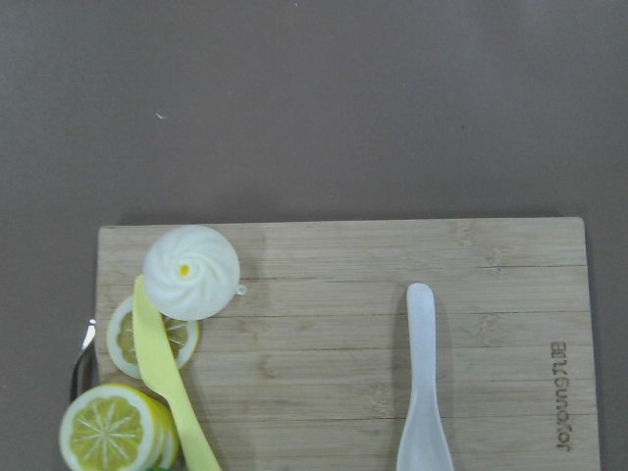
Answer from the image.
Relative to the camera, point (270, 351) sits at a depth of 30.0 cm.
Point (110, 161) and point (195, 127) are 6.5 cm apart.
Going straight from point (472, 436) to point (145, 112) covers 31.6 cm.
Relative to the camera, point (300, 125) sits at a depth of 33.2 cm.
Relative to the camera, point (195, 127) sits at a depth of 33.0 cm.
Along the camera's viewing axis, point (110, 161) is 32.7 cm out.
The camera sees point (488, 170) at a depth of 33.0 cm.
Point (145, 112) lies at roughly 33.1 cm from the camera.
